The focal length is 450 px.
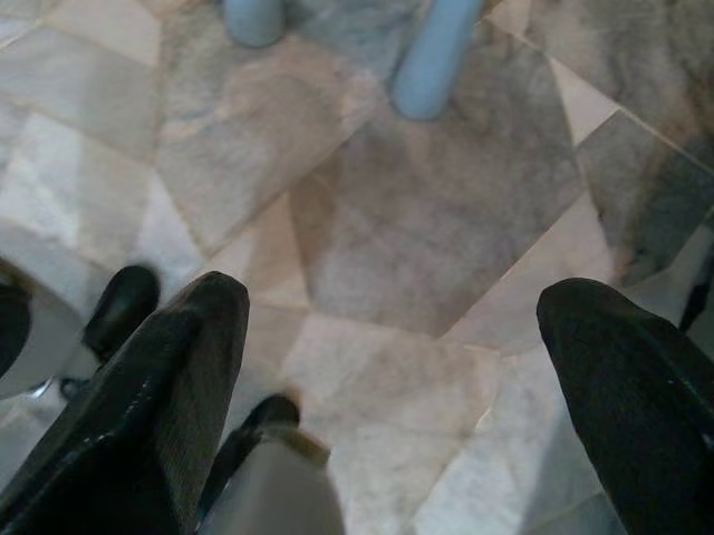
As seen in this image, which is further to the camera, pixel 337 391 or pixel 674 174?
pixel 674 174

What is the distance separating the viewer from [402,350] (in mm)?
654

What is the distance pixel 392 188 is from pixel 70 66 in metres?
0.488

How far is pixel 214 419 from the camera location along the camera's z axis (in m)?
0.081

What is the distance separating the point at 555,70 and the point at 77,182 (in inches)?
29.43

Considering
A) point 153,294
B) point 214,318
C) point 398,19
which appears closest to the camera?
point 214,318

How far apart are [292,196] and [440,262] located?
23.7 cm

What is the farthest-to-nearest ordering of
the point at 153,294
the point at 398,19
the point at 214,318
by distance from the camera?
1. the point at 398,19
2. the point at 153,294
3. the point at 214,318

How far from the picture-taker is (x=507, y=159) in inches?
27.84

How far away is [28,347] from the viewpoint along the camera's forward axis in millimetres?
323

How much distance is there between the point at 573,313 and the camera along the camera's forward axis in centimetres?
8.6

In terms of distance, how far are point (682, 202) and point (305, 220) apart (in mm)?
634

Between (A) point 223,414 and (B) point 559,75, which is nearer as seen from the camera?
(A) point 223,414

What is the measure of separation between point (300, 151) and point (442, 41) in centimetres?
24.5

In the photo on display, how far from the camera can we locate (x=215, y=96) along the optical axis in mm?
657

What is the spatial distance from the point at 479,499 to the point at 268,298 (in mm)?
418

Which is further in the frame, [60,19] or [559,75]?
[559,75]

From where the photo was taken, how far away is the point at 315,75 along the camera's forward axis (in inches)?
26.74

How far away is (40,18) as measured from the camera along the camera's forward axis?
64.0 centimetres

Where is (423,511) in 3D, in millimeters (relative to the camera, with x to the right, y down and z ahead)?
(93, 349, 639)

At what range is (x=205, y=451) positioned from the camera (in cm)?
7.7

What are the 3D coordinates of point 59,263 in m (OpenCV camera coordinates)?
(-0.403, -0.001, 0.611)

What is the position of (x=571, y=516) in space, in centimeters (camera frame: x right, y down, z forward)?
(31.5, 37.2, 66.6)
